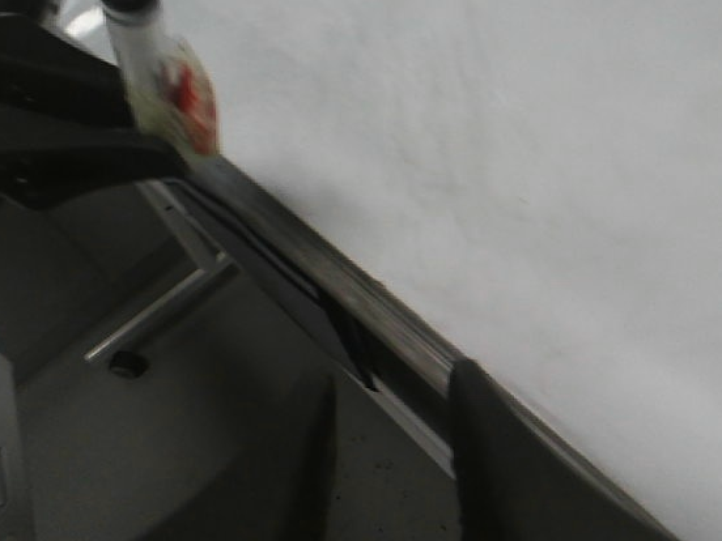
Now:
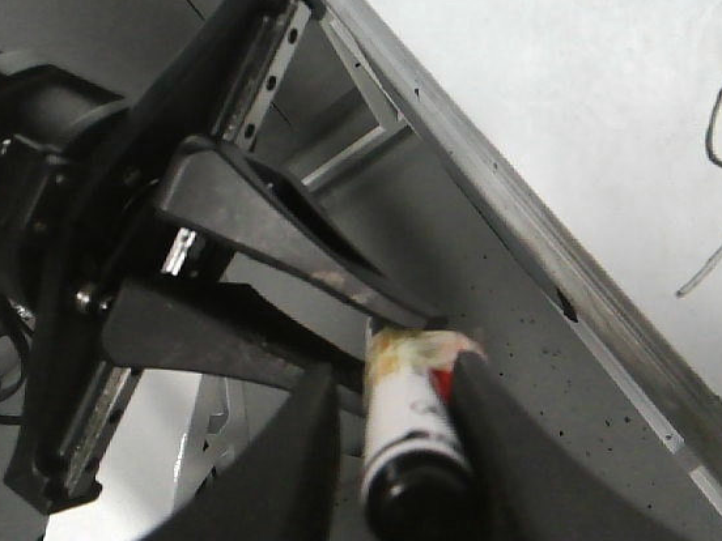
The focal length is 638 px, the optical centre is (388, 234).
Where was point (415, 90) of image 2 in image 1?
hidden
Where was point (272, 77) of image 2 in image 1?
moved
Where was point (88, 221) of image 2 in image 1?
out of view
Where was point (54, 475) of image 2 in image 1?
moved
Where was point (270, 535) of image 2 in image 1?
on the gripper
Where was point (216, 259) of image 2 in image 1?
moved
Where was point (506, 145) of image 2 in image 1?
[227, 147]
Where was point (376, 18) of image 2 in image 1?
hidden
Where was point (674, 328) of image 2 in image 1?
[344, 241]
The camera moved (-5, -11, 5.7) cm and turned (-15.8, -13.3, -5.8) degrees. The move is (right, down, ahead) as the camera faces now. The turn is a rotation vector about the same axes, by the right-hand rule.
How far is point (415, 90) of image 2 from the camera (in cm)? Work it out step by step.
Match in image 1: hidden, so can't triangulate
Estimated depth ≈ 32.1 cm
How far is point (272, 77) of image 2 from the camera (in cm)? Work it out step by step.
Match in image 1: it moved, so can't triangulate
Estimated depth ≈ 18.7 cm
